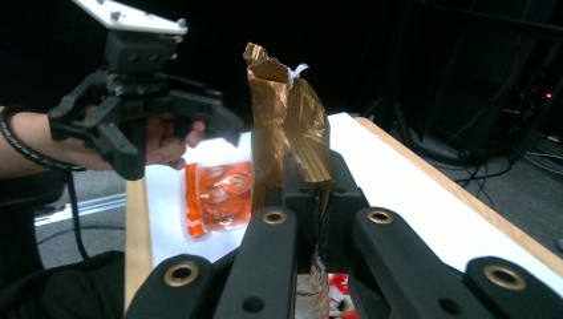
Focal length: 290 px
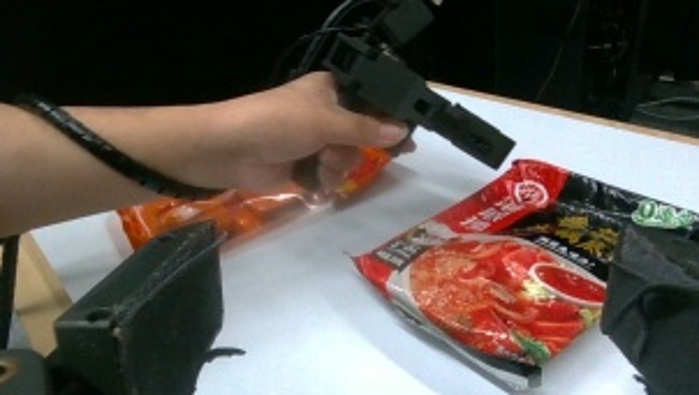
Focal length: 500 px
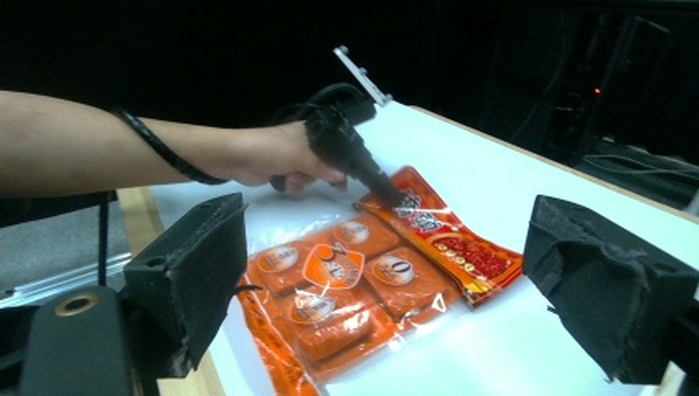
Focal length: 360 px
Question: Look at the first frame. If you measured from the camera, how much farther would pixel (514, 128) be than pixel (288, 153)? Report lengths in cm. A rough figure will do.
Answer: 144 cm

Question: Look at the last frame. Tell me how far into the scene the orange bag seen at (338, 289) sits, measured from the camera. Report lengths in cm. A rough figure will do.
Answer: 33 cm

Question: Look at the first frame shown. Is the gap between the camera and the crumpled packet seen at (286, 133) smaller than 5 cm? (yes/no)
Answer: no

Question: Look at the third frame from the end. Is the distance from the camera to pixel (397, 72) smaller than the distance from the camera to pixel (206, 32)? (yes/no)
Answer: no

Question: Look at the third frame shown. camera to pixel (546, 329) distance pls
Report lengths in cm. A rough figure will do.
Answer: 29 cm

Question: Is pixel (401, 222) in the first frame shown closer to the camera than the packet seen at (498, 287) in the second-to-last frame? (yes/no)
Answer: yes

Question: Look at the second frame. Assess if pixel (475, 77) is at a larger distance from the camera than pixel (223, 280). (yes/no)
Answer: yes

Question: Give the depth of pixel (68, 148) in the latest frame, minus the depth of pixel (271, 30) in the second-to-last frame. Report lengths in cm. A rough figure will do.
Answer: -111 cm

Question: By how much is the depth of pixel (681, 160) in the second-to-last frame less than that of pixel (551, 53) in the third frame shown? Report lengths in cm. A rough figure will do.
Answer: 92 cm

